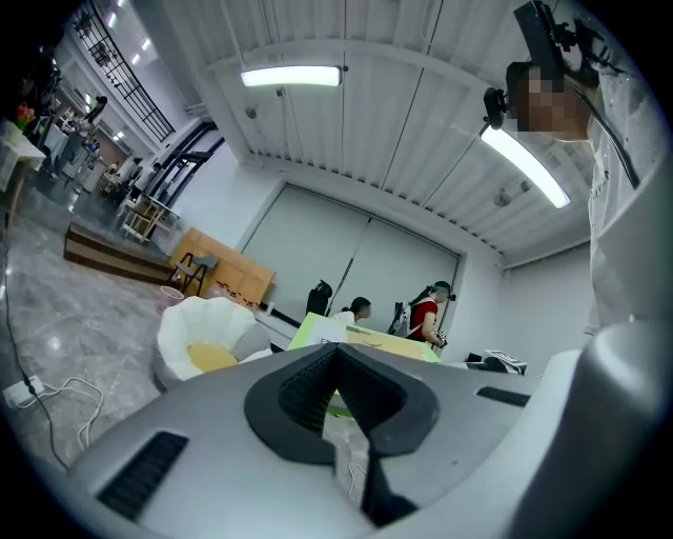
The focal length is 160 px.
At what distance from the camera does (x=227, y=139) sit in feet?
6.429

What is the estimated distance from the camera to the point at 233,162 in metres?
2.602

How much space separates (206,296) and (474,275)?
3856 millimetres

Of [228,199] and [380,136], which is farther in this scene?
[228,199]

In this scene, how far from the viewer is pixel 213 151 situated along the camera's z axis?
3.108m

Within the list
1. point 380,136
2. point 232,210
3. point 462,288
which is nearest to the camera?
point 380,136

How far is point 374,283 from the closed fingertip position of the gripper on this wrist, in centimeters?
219.9

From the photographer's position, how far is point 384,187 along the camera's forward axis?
7.310 feet

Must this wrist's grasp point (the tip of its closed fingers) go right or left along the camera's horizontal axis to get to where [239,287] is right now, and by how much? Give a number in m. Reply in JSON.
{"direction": "left", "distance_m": 1.320}

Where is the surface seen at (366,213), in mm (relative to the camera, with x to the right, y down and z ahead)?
(502, -875, 2479)

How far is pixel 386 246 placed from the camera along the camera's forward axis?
7.742ft

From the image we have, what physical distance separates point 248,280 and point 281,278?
462 millimetres

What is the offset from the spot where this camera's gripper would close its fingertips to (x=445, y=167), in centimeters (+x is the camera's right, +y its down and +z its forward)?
(125.6, -119.5, 132.5)

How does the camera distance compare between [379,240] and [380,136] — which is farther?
[379,240]

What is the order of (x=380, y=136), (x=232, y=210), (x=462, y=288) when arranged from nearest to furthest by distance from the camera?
(x=380, y=136)
(x=462, y=288)
(x=232, y=210)

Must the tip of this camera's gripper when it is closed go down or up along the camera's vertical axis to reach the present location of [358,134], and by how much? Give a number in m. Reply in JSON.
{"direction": "up", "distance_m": 1.635}

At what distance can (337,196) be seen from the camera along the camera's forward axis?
97.23 inches

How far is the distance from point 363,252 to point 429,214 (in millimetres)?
1220

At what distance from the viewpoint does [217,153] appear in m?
2.701

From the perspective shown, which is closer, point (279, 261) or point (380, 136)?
point (380, 136)

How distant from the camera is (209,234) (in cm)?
219.8

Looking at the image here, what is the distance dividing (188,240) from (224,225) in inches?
28.09

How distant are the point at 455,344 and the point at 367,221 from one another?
7.546ft

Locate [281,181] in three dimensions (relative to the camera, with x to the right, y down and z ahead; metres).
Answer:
(-0.954, -1.502, 2.514)

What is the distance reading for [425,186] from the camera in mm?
1837

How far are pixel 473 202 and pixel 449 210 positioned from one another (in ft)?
1.242

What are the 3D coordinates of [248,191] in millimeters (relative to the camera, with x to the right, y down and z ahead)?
(-1512, -1322, 2408)
